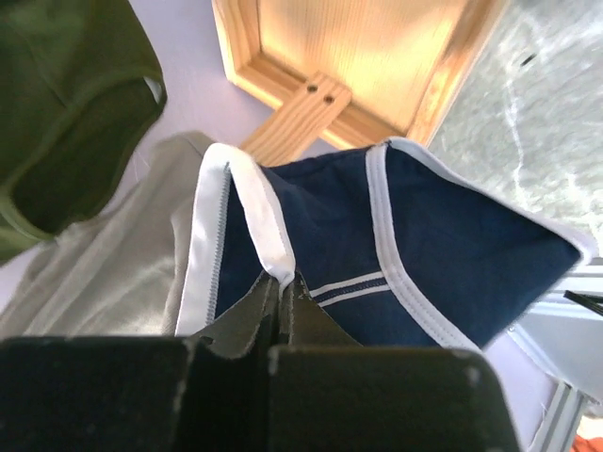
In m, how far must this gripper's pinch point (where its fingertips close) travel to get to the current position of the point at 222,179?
0.054

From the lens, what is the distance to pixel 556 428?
55.0 cm

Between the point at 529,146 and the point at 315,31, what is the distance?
22.2 cm

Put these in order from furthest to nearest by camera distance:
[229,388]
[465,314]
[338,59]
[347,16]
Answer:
[338,59], [347,16], [465,314], [229,388]

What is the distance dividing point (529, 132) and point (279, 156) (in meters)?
0.215

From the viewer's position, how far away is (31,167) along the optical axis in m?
0.251

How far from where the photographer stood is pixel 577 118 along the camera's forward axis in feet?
0.879

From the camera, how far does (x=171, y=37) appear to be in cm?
41.3

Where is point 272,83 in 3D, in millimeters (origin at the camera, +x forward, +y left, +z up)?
(411, 31, 162)

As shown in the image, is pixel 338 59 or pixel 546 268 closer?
pixel 546 268

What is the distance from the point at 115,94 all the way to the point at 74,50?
0.130 ft

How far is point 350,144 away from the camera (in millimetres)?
381

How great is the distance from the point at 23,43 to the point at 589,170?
1.389 feet

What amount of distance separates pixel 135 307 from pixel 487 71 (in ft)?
1.026

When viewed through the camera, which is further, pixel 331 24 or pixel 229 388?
pixel 331 24

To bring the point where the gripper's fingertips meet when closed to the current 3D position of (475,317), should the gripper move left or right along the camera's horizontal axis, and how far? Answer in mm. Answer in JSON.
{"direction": "right", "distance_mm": 90}

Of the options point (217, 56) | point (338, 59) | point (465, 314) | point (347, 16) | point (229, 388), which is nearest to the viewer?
point (229, 388)

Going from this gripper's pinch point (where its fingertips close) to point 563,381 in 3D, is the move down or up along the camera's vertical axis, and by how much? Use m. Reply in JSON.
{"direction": "down", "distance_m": 0.222}

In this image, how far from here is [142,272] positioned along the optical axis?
247 millimetres

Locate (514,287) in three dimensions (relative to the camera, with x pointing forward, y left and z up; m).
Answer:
(0.185, -0.109, -0.030)

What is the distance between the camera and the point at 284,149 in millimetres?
357

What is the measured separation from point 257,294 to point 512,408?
2.002 feet

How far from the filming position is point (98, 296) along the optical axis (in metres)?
0.242

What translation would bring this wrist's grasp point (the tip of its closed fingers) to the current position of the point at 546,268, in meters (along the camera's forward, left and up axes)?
(0.041, -0.134, -0.003)

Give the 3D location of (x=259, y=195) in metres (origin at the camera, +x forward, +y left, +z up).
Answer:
(0.144, 0.016, 0.013)

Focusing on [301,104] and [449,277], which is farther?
[301,104]

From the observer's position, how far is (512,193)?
359mm
